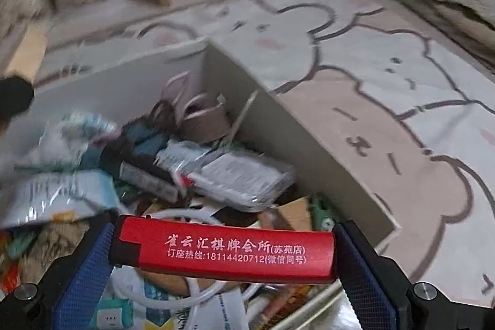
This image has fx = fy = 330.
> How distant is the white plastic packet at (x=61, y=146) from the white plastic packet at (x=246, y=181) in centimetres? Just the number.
16.1
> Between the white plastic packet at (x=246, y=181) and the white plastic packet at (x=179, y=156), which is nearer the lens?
white plastic packet at (x=246, y=181)
